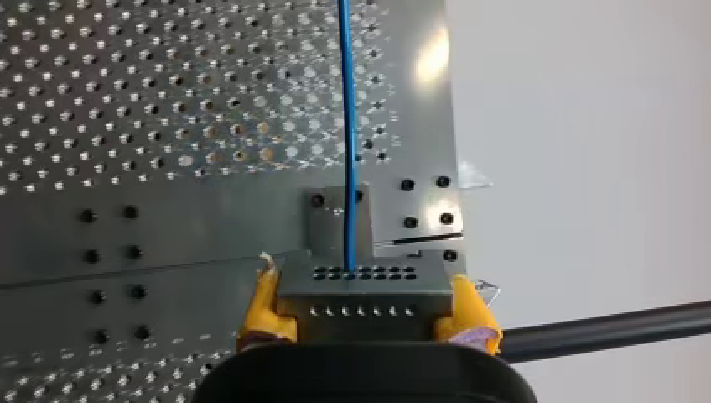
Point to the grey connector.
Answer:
[361, 284]

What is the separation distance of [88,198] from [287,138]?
0.154m

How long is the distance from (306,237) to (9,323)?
8.86 inches

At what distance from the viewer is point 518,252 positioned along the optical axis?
43.7 centimetres

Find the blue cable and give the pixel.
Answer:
(349, 126)

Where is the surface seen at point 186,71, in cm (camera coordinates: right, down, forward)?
(-12.9, -10.9, 38.2)

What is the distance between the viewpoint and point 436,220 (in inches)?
16.04

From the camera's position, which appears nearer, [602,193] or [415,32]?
[415,32]

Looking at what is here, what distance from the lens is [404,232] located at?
40.4cm

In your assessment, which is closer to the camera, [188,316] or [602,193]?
[188,316]

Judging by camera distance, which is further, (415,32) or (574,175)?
(574,175)

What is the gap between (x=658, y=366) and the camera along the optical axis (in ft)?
1.556

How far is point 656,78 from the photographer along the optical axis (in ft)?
1.466

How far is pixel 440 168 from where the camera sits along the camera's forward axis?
0.407 meters

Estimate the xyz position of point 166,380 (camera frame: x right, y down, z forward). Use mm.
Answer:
(-145, 125, 385)

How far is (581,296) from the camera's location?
1.492 ft

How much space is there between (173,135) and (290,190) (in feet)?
0.317

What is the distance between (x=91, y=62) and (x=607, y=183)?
43.1cm

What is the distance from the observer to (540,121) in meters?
0.435
